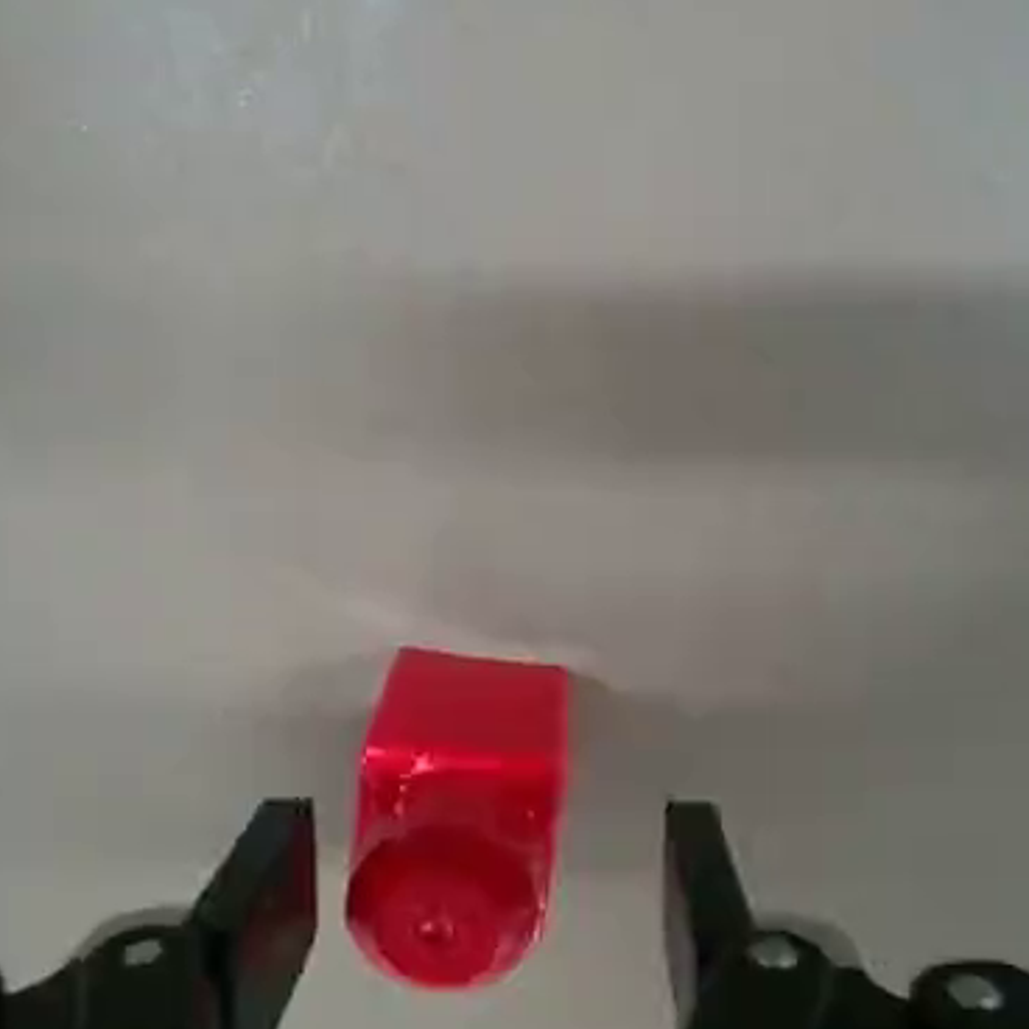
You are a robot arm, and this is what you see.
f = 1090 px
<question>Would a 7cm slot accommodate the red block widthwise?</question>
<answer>Yes.</answer>
